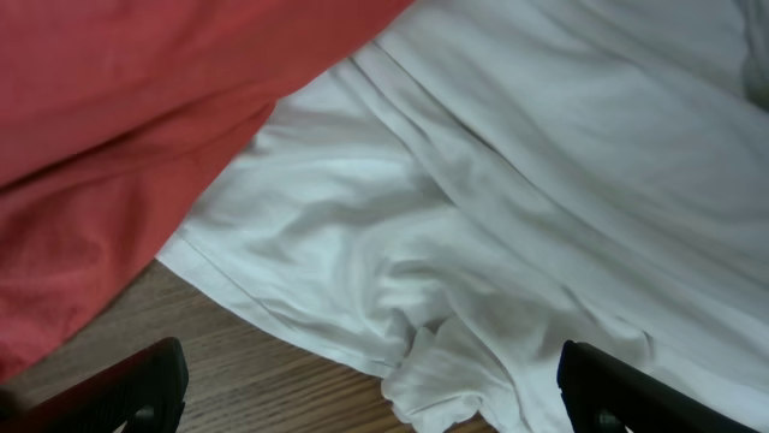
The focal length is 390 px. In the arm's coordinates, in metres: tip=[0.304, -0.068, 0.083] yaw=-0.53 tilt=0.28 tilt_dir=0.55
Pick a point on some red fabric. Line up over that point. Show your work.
Red fabric: at (145, 82)
Going straight down, the gripper lands at: (356, 252)
Gap right in the picture ~ -0.088 m
Gap up in the picture ~ 0.076 m
Picture right, in the arm's axes = (cos(yaw), sin(yaw)) = (cos(-0.53), sin(-0.53)) = (0.863, -0.506)
Picture up, in the arm's axes = (-sin(yaw), cos(yaw)) = (0.506, 0.863)
Move = gap right * picture right + gap up * picture up = -0.088 * (0.863, -0.506) + 0.076 * (0.506, 0.863) = (-0.037, 0.110) m
Goal = tip + move = (0.304, -0.068) + (-0.037, 0.110) = (0.267, 0.042) m
Distance to move = sqrt((-0.037)**2 + 0.110**2) = 0.116 m
Lined up before moving (within 0.02 m)? 0.116 >= 0.02, so no
